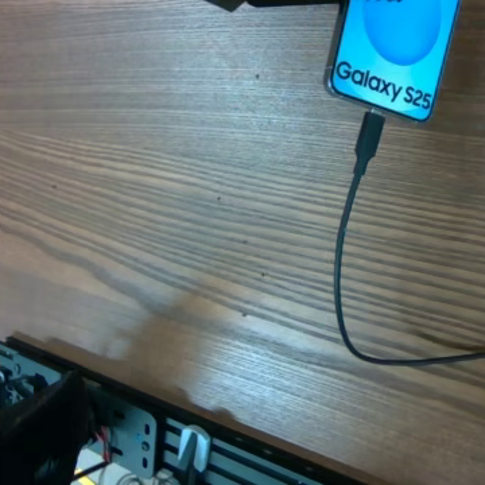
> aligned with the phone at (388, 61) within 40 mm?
no
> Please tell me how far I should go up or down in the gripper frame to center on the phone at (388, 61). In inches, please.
Move the gripper 2.5 in up.
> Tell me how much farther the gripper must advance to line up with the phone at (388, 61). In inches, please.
6.9 in from the fingertips.
